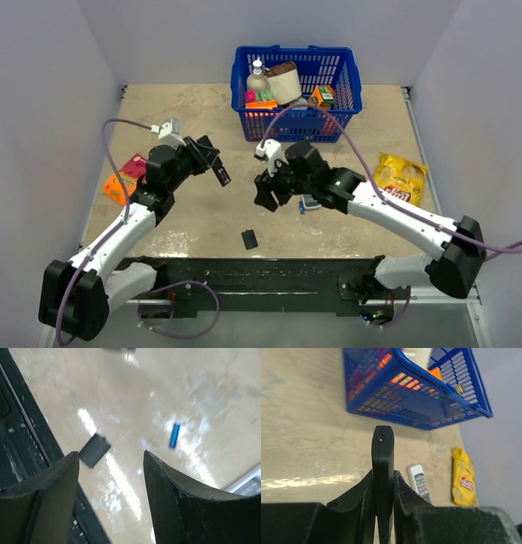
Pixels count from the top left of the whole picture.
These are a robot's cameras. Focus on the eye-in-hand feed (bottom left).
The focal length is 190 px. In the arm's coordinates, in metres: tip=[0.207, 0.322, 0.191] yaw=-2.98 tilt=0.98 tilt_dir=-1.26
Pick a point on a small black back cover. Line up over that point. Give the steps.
Small black back cover: pixel (94, 450)
Going straight down, the gripper lands at: (133, 452)
Offset right in the image ≈ -0.068 m
Offset up in the image ≈ 0.003 m
Image right, in the arm's axes = (cos(yaw), sin(yaw)) = (cos(-2.98), sin(-2.98)) = (-0.987, -0.161)
Image up, in the arm's axes = (-sin(yaw), cos(yaw)) = (0.161, -0.987)
Move = offset right × image right + offset up × image up = -0.068 × (-0.987, -0.161) + 0.003 × (0.161, -0.987) = (0.068, 0.008) m
Goal = tip + move = (0.207, 0.322) + (0.068, 0.008) = (0.275, 0.330) m
Length of the move = √(0.068² + 0.008²) = 0.068 m
Already lined up (within 0.02 m)? 0.068 ≥ 0.02, so no
